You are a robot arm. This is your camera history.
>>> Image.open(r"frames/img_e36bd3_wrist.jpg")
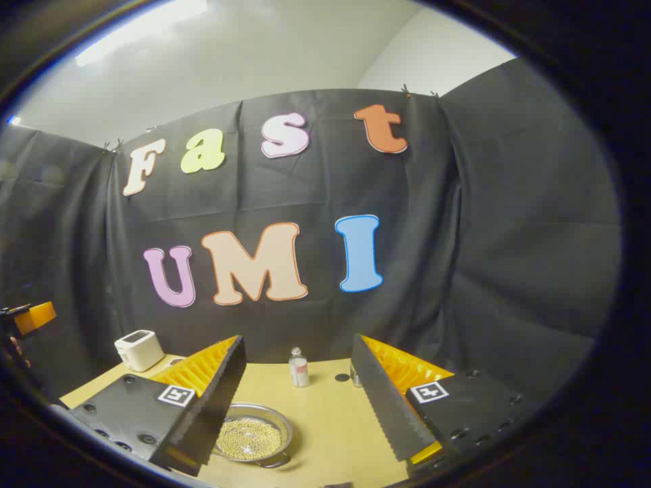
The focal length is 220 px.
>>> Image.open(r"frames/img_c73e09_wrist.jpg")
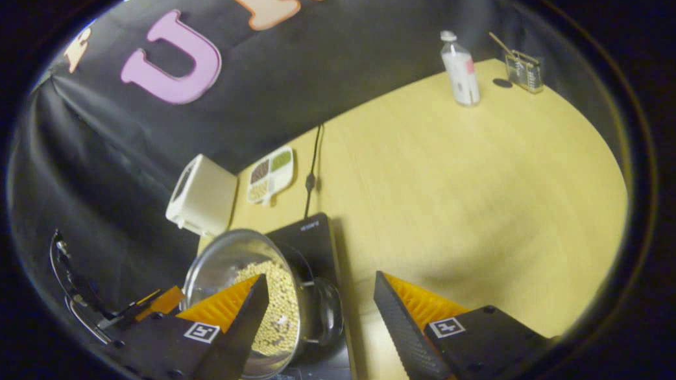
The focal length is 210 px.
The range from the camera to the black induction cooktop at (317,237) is 30.3 cm.
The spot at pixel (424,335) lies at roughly 6.5 cm from the camera.
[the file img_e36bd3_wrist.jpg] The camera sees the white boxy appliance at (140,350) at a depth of 54.7 cm.
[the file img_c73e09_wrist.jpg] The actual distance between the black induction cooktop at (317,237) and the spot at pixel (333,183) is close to 15.7 cm.
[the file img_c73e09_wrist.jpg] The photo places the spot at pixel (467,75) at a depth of 27.9 cm.
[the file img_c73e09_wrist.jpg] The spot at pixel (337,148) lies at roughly 48.3 cm from the camera.
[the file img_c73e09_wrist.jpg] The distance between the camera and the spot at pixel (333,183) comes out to 42.6 cm.
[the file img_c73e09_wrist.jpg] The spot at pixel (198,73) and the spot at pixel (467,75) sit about 57.6 cm from each other.
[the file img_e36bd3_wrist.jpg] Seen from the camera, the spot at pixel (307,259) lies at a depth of 77.4 cm.
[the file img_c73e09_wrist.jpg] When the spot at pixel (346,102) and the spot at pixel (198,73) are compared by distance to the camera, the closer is the spot at pixel (198,73).
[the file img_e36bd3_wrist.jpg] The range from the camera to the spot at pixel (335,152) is 77.0 cm.
